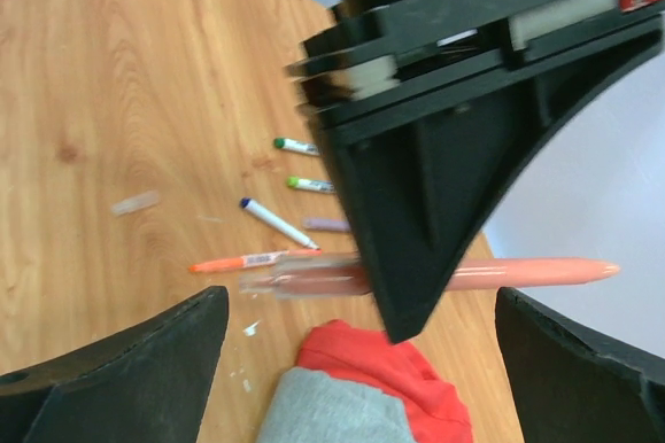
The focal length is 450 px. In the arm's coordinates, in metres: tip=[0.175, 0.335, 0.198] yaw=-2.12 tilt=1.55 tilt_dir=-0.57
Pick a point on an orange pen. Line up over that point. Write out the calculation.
Orange pen: at (261, 259)
Spot straight below the gripper: (344, 295)
Error right in the picture ~ 0.064 m (as if seen from straight overhead; perspective puts the point's pixel left of the landing spot)
Error up in the picture ~ 0.135 m
Picture right, in the arm's axes = (cos(yaw), sin(yaw)) = (cos(-2.12), sin(-2.12)) = (-0.522, -0.853)
Picture up, in the arm's axes = (-sin(yaw), cos(yaw)) = (0.853, -0.522)
Move = error right * picture right + error up * picture up = 0.064 * (-0.522, -0.853) + 0.135 * (0.853, -0.522) = (0.082, -0.125) m
New position = tip + move = (0.175, 0.335) + (0.082, -0.125) = (0.257, 0.210) m
Distance to move = sqrt(0.082**2 + (-0.125)**2) = 0.149 m
Already lined up (within 0.02 m)? 0.149 >= 0.02, so no
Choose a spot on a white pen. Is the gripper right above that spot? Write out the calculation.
White pen: at (248, 204)
Spot straight below the gripper: (344, 295)
Error right in the picture ~ 0.042 m (as if seen from straight overhead; perspective puts the point's pixel left of the landing spot)
Error up in the picture ~ 0.182 m
Picture right, in the arm's axes = (cos(yaw), sin(yaw)) = (cos(-2.12), sin(-2.12)) = (-0.522, -0.853)
Picture up, in the arm's axes = (-sin(yaw), cos(yaw)) = (0.853, -0.522)
Move = error right * picture right + error up * picture up = 0.042 * (-0.522, -0.853) + 0.182 * (0.853, -0.522) = (0.133, -0.131) m
New position = tip + move = (0.175, 0.335) + (0.133, -0.131) = (0.308, 0.204) m
Distance to move = sqrt(0.133**2 + (-0.131)**2) = 0.187 m
Lined up (within 0.02 m)? 0.187 >= 0.02, so no
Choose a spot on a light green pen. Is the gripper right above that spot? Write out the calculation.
Light green pen: at (296, 183)
Spot straight below the gripper: (344, 295)
Error right in the picture ~ 0.086 m (as if seen from straight overhead; perspective puts the point's pixel left of the landing spot)
Error up in the picture ~ 0.238 m
Picture right, in the arm's axes = (cos(yaw), sin(yaw)) = (cos(-2.12), sin(-2.12)) = (-0.522, -0.853)
Picture up, in the arm's axes = (-sin(yaw), cos(yaw)) = (0.853, -0.522)
Move = error right * picture right + error up * picture up = 0.086 * (-0.522, -0.853) + 0.238 * (0.853, -0.522) = (0.158, -0.198) m
New position = tip + move = (0.175, 0.335) + (0.158, -0.198) = (0.333, 0.137) m
Distance to move = sqrt(0.158**2 + (-0.198)**2) = 0.253 m
Lined up (within 0.02 m)? 0.253 >= 0.02, so no
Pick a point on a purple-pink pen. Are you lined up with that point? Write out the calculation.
Purple-pink pen: at (327, 225)
Spot straight below the gripper: (344, 295)
Error right in the picture ~ 0.128 m (as if seen from straight overhead; perspective puts the point's pixel left of the landing spot)
Error up in the picture ~ 0.207 m
Picture right, in the arm's axes = (cos(yaw), sin(yaw)) = (cos(-2.12), sin(-2.12)) = (-0.522, -0.853)
Picture up, in the arm's axes = (-sin(yaw), cos(yaw)) = (0.853, -0.522)
Move = error right * picture right + error up * picture up = 0.128 * (-0.522, -0.853) + 0.207 * (0.853, -0.522) = (0.110, -0.217) m
New position = tip + move = (0.175, 0.335) + (0.110, -0.217) = (0.285, 0.118) m
Distance to move = sqrt(0.110**2 + (-0.217)**2) = 0.243 m
Lined up (within 0.02 m)? 0.243 >= 0.02, so no
